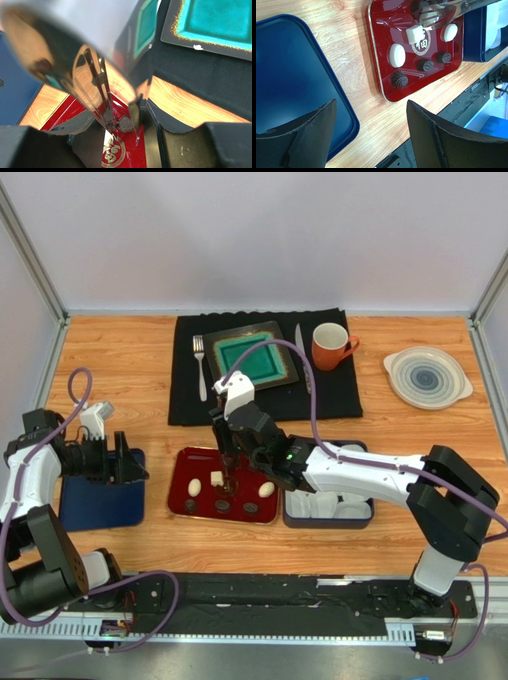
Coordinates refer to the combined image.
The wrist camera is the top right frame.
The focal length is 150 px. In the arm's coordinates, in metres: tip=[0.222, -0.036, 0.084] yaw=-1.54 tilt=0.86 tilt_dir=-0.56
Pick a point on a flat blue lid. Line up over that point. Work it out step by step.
Flat blue lid: at (266, 76)
Where the gripper would land: (343, 90)
Error right in the image: about -0.086 m
Error up in the image: about 0.025 m
Image right, in the arm's axes = (cos(yaw), sin(yaw)) = (cos(-1.54), sin(-1.54)) = (0.031, -1.000)
Image up, in the arm's axes = (-sin(yaw), cos(yaw)) = (1.000, 0.031)
Move = error right * image right + error up * image up = -0.086 * (0.031, -1.000) + 0.025 * (1.000, 0.031) = (0.022, 0.087) m
Goal = tip + move = (0.222, -0.036) + (0.022, 0.087) = (0.244, 0.051) m
Distance to move = sqrt(0.022^2 + 0.087^2) = 0.090 m
Lined up before moving (within 0.02 m)? 0.090 >= 0.02, so no
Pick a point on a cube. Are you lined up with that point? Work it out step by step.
Cube: at (414, 34)
Where the gripper would land: (343, 90)
Error right in the image: about 0.128 m
Error up in the image: about 0.084 m
Image right, in the arm's axes = (cos(yaw), sin(yaw)) = (cos(-1.54), sin(-1.54)) = (0.031, -1.000)
Image up, in the arm's axes = (-sin(yaw), cos(yaw)) = (1.000, 0.031)
Move = error right * image right + error up * image up = 0.128 * (0.031, -1.000) + 0.084 * (1.000, 0.031) = (0.088, -0.125) m
Goal = tip + move = (0.222, -0.036) + (0.088, -0.125) = (0.310, -0.161) m
Distance to move = sqrt(0.088^2 + (-0.125)^2) = 0.153 m
Lined up (within 0.02 m)? 0.153 >= 0.02, so no
